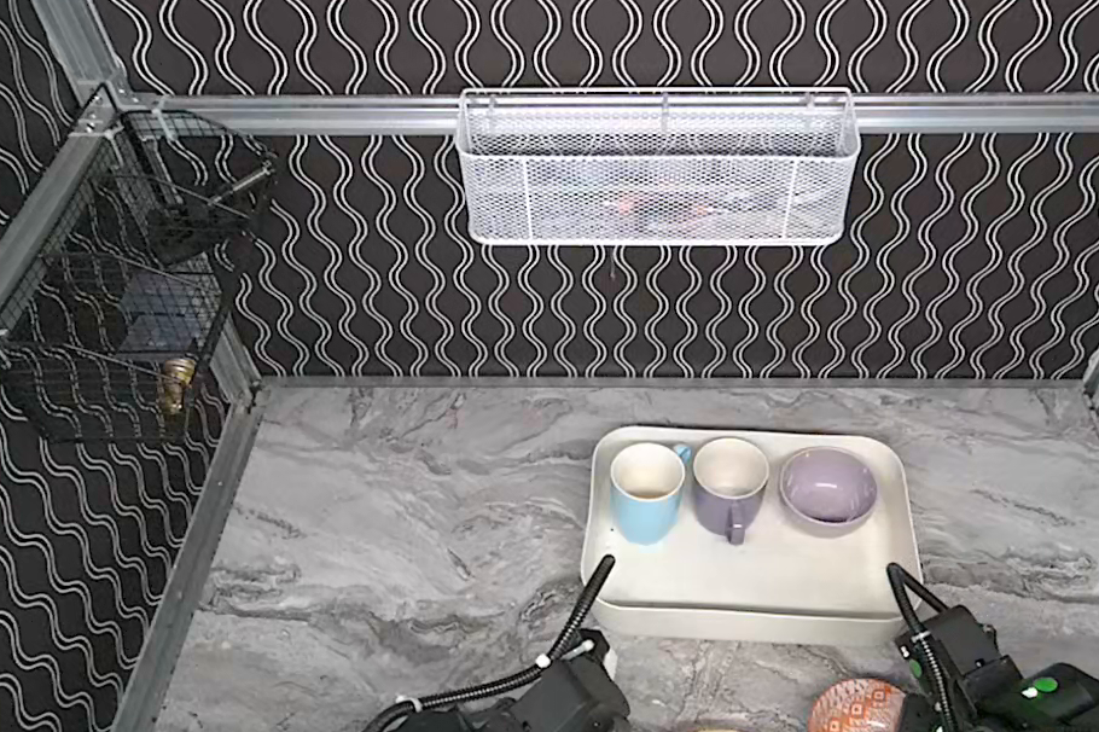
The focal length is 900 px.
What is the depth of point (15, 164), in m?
0.81
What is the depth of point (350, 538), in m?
1.07
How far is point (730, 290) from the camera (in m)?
1.16
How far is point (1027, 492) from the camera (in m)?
1.12
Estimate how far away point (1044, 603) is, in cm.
101.8
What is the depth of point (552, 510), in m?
1.10
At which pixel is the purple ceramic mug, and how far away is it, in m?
(731, 471), 1.084 m
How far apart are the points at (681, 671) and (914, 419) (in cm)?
48.6
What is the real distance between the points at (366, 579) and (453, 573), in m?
0.10
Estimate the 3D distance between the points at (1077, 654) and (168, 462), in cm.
107.0
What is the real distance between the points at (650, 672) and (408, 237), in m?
0.59
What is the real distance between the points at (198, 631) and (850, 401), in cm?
84.6
